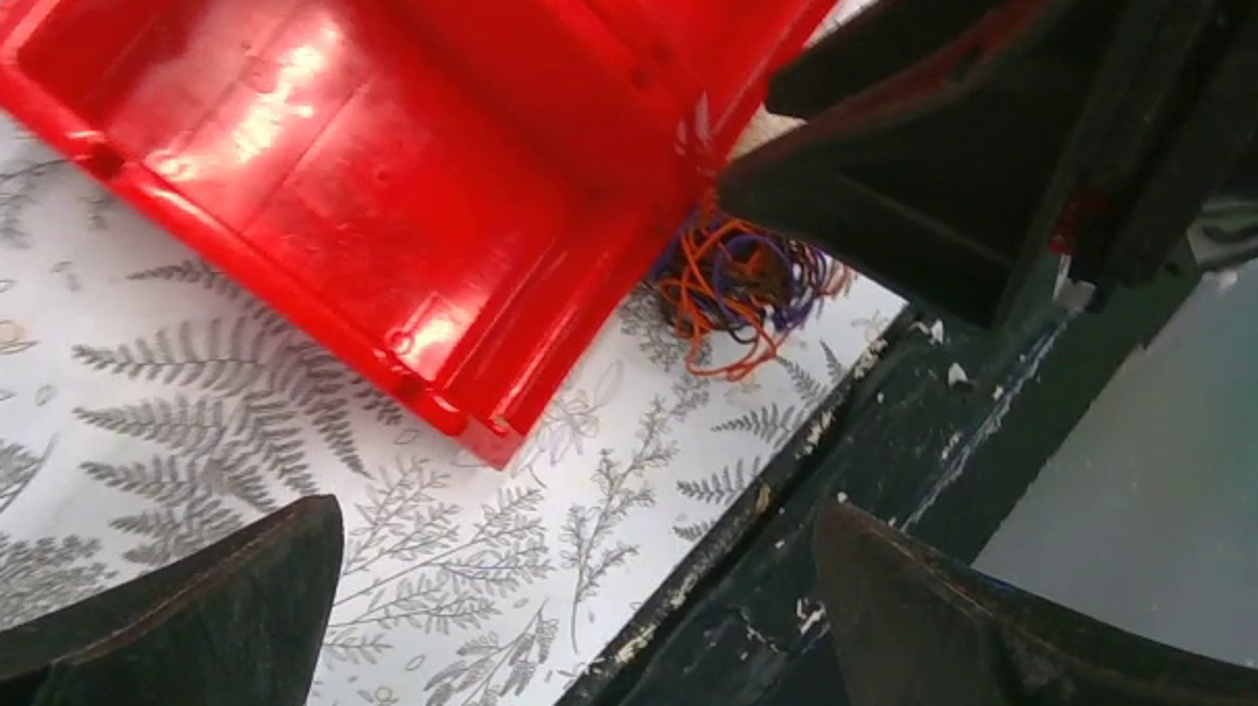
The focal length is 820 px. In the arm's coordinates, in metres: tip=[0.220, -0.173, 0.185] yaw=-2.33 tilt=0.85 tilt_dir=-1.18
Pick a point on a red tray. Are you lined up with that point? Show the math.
Red tray: at (439, 131)
Going straight down, the gripper lands at: (392, 420)
Gap right in the picture ≈ 0.018 m
Gap up in the picture ≈ 0.103 m
Picture right, in the arm's axes = (cos(yaw), sin(yaw)) = (cos(-2.33), sin(-2.33)) = (-0.688, -0.725)
Picture up, in the arm's axes = (-sin(yaw), cos(yaw)) = (0.725, -0.688)
Move = gap right * picture right + gap up * picture up = 0.018 * (-0.688, -0.725) + 0.103 * (0.725, -0.688) = (0.062, -0.084) m
Target = tip + move = (0.220, -0.173) + (0.062, -0.084) = (0.282, -0.257) m
Distance to move = sqrt(0.062^2 + (-0.084)^2) = 0.104 m
Lined up (within 0.02 m)? 0.104 >= 0.02, so no
